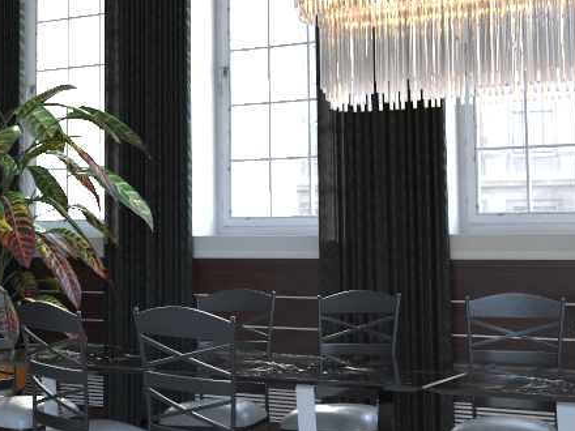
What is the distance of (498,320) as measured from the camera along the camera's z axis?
20.0 feet

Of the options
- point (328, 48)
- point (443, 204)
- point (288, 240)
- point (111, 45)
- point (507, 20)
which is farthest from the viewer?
point (111, 45)

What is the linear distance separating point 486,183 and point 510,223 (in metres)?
0.26

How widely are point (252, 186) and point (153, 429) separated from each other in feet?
10.6

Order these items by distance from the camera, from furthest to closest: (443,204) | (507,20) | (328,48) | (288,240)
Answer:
(288,240) → (443,204) → (328,48) → (507,20)

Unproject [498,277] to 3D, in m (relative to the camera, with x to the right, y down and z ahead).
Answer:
(1.06, 0.31, 6.10)

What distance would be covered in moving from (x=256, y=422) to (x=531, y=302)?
4.17 ft

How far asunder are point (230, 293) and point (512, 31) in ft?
6.21

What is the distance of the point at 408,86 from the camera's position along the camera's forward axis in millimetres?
6235

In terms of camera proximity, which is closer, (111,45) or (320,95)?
(320,95)

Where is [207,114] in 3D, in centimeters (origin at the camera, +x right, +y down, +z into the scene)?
(-50, -63, 715)

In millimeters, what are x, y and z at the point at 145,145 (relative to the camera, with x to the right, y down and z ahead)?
(-853, -420, 6931)

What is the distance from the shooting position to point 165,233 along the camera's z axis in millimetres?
6887

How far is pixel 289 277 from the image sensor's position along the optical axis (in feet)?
21.7

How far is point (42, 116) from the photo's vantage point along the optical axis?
23.7 feet

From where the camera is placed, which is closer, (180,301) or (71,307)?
(180,301)

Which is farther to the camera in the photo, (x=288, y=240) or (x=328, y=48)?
(x=288, y=240)

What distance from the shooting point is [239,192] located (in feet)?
23.6

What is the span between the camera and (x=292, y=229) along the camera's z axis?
700 centimetres

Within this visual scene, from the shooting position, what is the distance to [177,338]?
683 cm

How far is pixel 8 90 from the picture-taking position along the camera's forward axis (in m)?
7.47

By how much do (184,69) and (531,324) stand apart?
8.00 feet

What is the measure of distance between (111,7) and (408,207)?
7.47 feet
